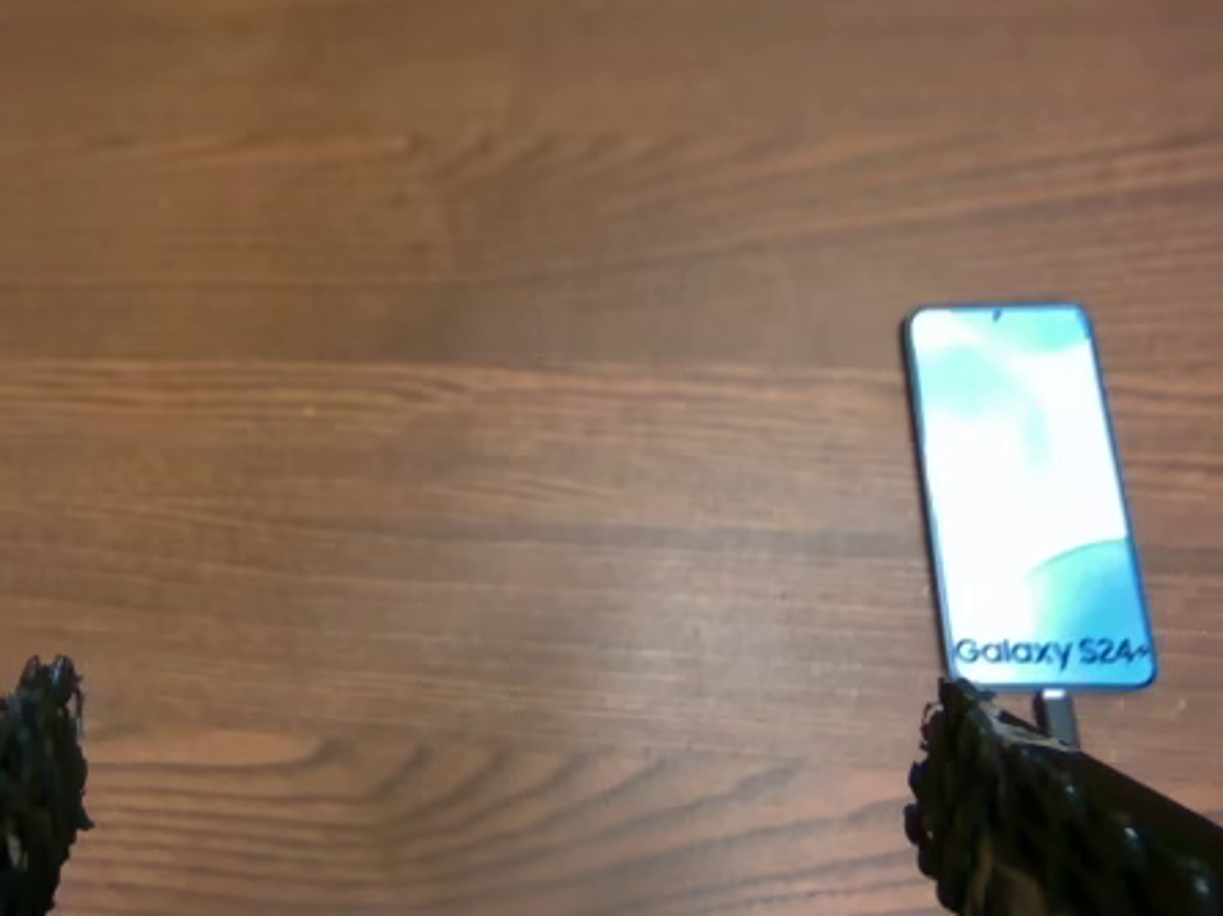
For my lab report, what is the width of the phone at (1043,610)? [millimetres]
75 millimetres
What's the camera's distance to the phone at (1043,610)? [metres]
0.341 metres
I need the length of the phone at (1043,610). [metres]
0.156 metres
